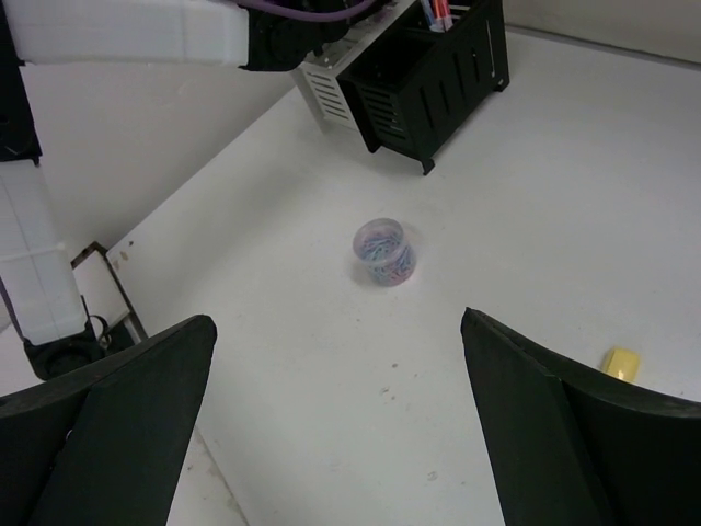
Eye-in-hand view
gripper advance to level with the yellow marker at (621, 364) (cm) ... 8.2
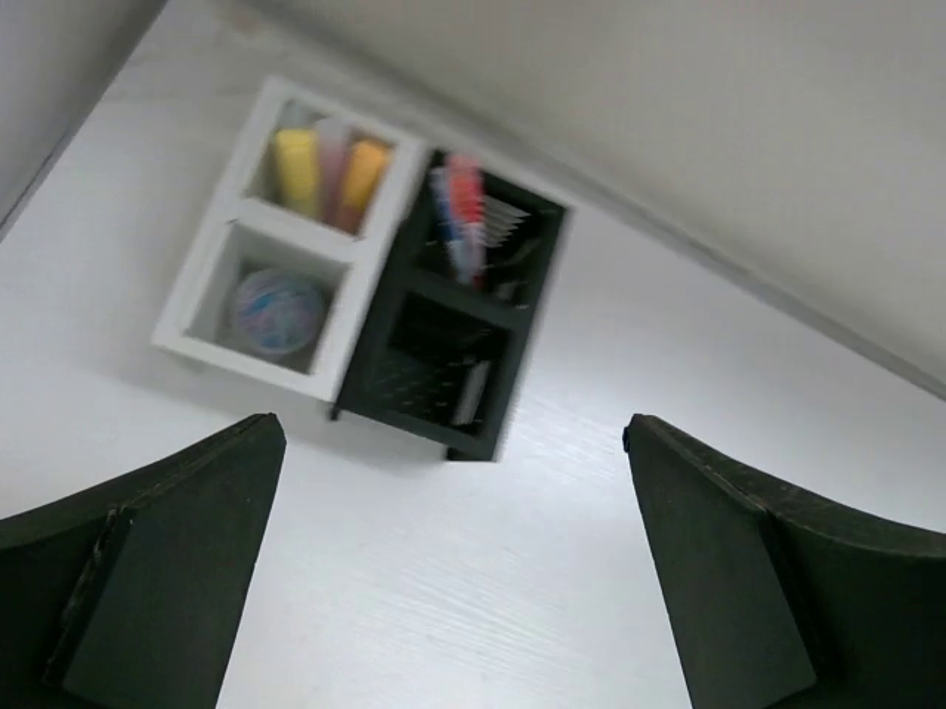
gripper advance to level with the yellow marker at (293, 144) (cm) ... 25.3
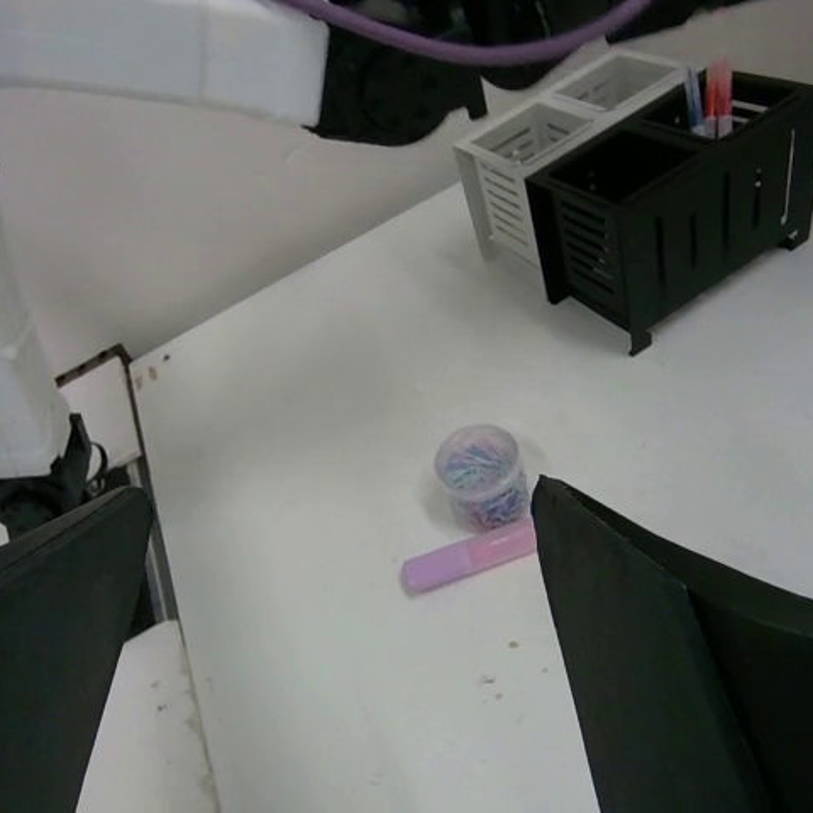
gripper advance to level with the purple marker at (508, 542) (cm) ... 13.8
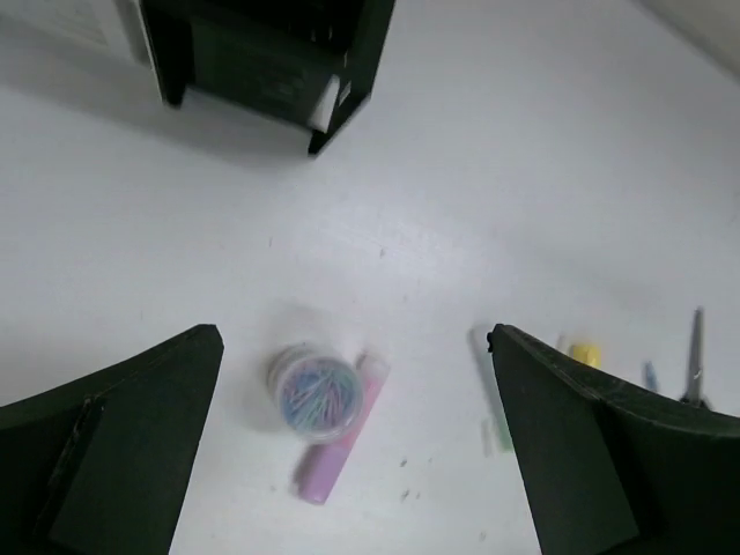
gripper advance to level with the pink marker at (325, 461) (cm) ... 2.7
